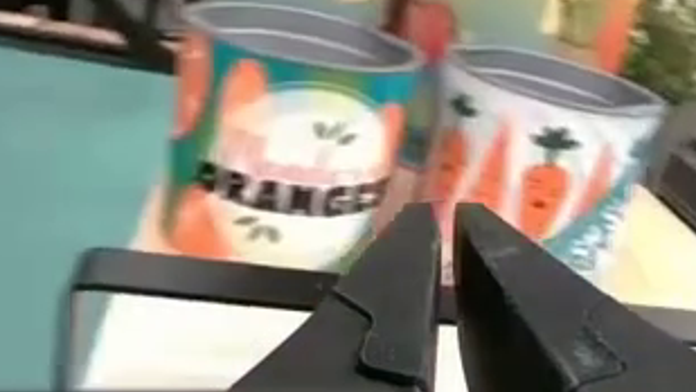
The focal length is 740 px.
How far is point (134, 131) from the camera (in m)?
0.57
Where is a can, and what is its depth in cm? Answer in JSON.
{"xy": [296, 77], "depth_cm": 19.1}
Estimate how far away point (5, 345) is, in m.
0.33
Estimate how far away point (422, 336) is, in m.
0.07
